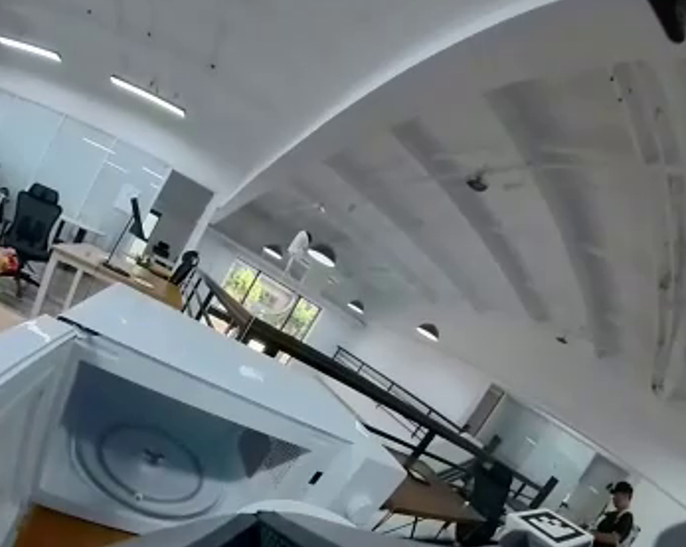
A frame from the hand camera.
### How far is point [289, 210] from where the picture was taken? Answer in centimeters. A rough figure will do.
634 centimeters.

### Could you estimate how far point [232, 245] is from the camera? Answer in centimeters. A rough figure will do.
It's 565 centimeters away.

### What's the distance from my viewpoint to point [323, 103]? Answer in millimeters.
The depth is 3385 millimeters.

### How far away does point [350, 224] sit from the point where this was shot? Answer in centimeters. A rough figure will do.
Looks like 590 centimeters.

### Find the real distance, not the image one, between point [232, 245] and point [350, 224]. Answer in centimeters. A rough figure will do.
229 centimeters

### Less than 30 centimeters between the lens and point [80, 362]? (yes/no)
yes

